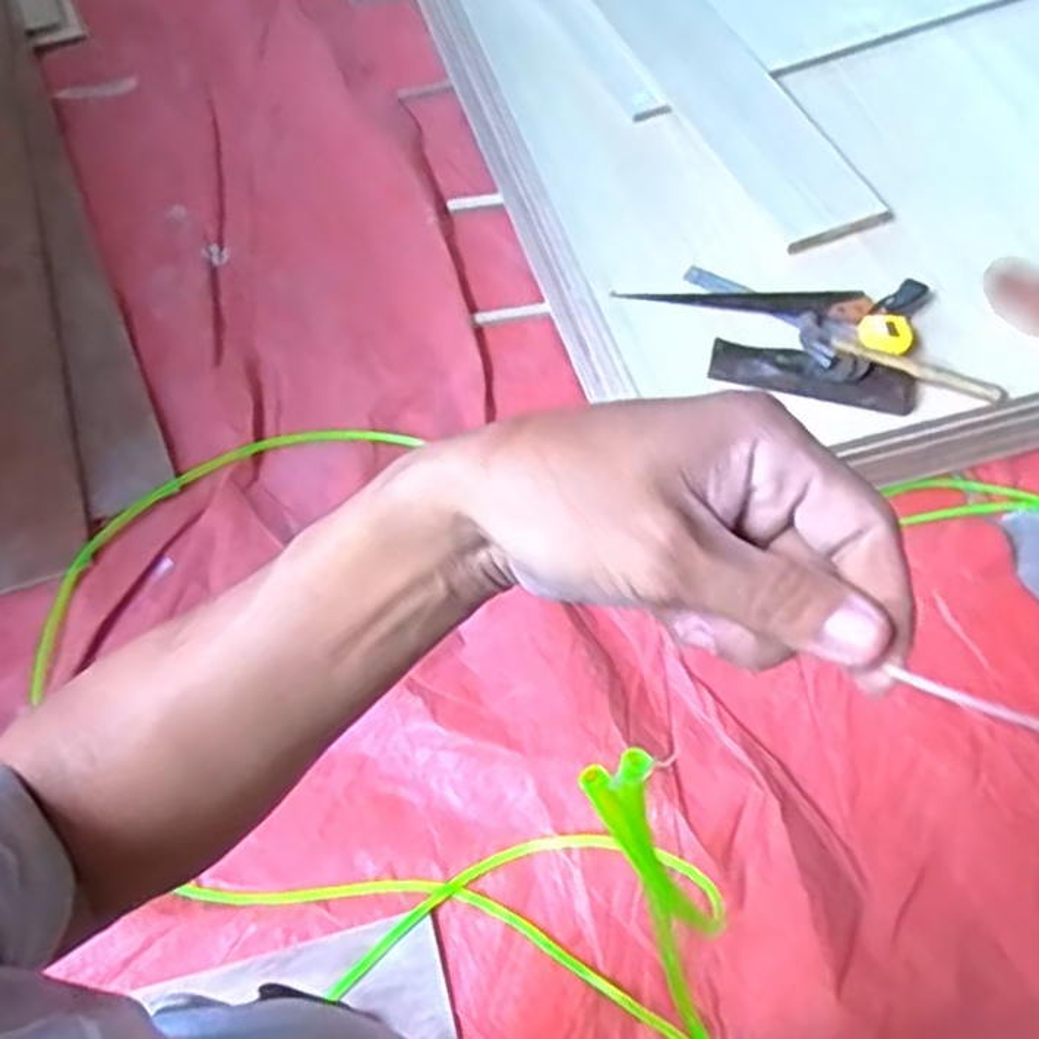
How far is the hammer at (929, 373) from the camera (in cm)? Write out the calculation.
Opposite edges: (799, 338), (1005, 390)
True span across the view ≈ 32.4 cm
Span in pixels = √((1005 - 799)² + (390 - 338)²) = 212 px
Focal length ≈ 980 px
Depth = focal length · true span / span in pixels = 980 · 32.4 / 212 = 149.8 cm
